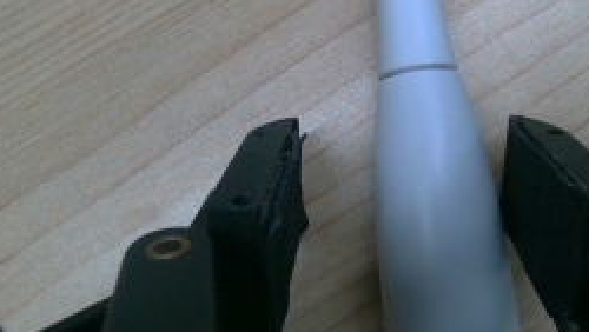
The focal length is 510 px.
Please determine how far apart pixel (229,189) and pixel (422,24) are. [millimetres]

From pixel (229,189) to pixel (422,24) it is 43 mm.

Find the distance between pixel (338,269) and the camera. [millimetres]

Pixel (338,269) is at a depth of 113 mm.

Which is the far one, pixel (462,151) or pixel (338,330)?

Of pixel (462,151) and pixel (338,330), the one sitting further away is pixel (338,330).

What distance separates pixel (338,330) from pixel (462,151) (millimetres)?

In the real scene, pixel (338,330) and pixel (462,151) are separated by 51 mm, point to point.

Which is the more faraway one, pixel (576,125) or pixel (229,189)?

Between pixel (576,125) and pixel (229,189), the object deeper in the scene is pixel (576,125).

distance from camera to pixel (420,111) (millimetres)?

Pixel (420,111) is at a depth of 85 mm.

Estimate the distance that separates pixel (338,269) and pixel (576,125). [millimetres]

Straight-line distance, pixel (338,269) to pixel (576,125): 60 mm.

